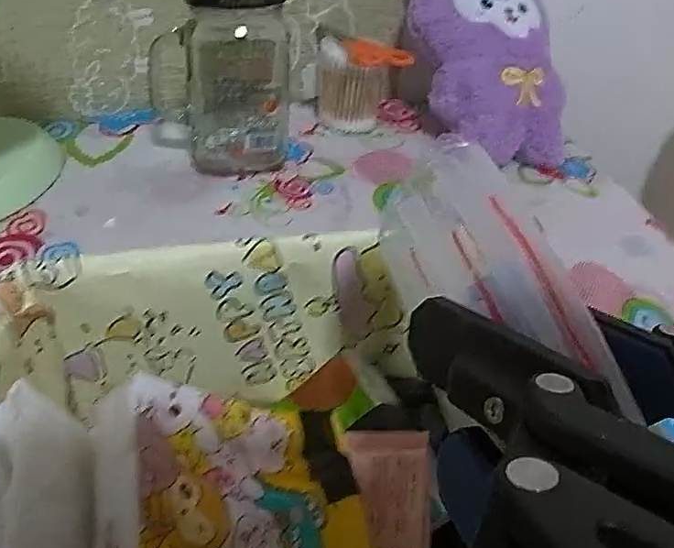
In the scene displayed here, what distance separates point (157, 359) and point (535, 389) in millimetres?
147

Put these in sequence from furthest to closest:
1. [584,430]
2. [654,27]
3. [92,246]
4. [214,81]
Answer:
[654,27]
[214,81]
[92,246]
[584,430]

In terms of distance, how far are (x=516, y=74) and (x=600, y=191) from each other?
0.408 ft

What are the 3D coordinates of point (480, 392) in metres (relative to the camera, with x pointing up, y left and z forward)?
(-0.022, -0.027, 0.102)

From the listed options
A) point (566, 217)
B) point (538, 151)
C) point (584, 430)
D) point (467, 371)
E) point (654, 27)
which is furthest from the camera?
point (654, 27)

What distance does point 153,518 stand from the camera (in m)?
0.105

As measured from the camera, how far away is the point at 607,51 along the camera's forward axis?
23.66 inches

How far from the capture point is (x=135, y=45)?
456 mm

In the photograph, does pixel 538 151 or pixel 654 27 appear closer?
pixel 538 151

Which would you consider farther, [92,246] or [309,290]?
[92,246]

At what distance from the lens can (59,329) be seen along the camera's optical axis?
0.580ft

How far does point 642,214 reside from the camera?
1.437 ft

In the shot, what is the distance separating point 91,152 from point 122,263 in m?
0.300

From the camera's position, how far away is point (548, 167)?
1.543ft

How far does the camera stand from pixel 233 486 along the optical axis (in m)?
0.127

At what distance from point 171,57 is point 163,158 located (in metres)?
0.109

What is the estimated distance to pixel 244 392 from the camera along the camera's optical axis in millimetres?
216

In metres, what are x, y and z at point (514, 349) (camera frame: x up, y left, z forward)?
(-0.014, -0.034, 0.103)

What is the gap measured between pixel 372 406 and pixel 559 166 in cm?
37.5

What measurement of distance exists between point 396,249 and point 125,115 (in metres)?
0.417

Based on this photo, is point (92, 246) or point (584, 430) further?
point (92, 246)

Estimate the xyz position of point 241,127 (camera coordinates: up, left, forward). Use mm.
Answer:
(103, 65, 385)

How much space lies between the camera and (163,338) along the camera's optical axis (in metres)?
0.190
